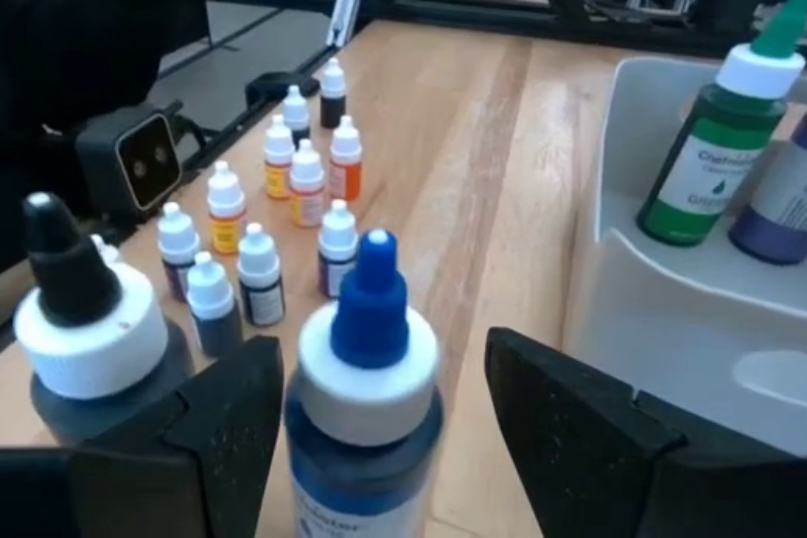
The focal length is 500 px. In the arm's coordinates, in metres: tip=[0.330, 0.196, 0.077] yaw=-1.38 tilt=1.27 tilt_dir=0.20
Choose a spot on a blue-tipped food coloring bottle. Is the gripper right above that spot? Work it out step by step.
Blue-tipped food coloring bottle: pixel (367, 366)
Going straight down, the gripper lands at: (377, 526)
Gap right in the image ≈ -0.005 m
Gap up in the image ≈ -0.016 m (measured parallel to the ground, though from here the point appears above the landing spot)
Image right, in the arm's axes = (cos(yaw), sin(yaw)) = (cos(-1.38), sin(-1.38)) = (0.190, -0.982)
Image up, in the arm's axes = (-sin(yaw), cos(yaw)) = (0.982, 0.190)
Move = gap right × image right + gap up × image up = -0.005 × (0.190, -0.982) + (-0.016) × (0.982, 0.190) = (-0.017, 0.002) m
Target = tip + move = (0.330, 0.196) + (-0.017, 0.002) = (0.313, 0.198) m
Length of the move = √((-0.017)² + 0.002²) = 0.017 m
Lined up (within 0.02 m)? 0.017 < 0.02, so yes
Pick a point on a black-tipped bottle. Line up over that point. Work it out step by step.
Black-tipped bottle: pixel (87, 339)
Going straight down, the gripper lands at: (377, 526)
Gap right in the image ≈ -0.059 m
Gap up in the image ≈ -0.008 m (measured parallel to the ground, though from here the point appears above the landing spot)
Image right, in the arm's axes = (cos(yaw), sin(yaw)) = (cos(-1.38), sin(-1.38)) = (0.190, -0.982)
Image up, in the arm's axes = (-sin(yaw), cos(yaw)) = (0.982, 0.190)
Move = gap right × image right + gap up × image up = -0.059 × (0.190, -0.982) + (-0.008) × (0.982, 0.190) = (-0.019, 0.056) m
Target = tip + move = (0.330, 0.196) + (-0.019, 0.056) = (0.311, 0.252) m
Length of the move = √((-0.019)² + 0.056²) = 0.059 m
Lined up before moving (within 0.02 m)? 0.059 ≥ 0.02, so no
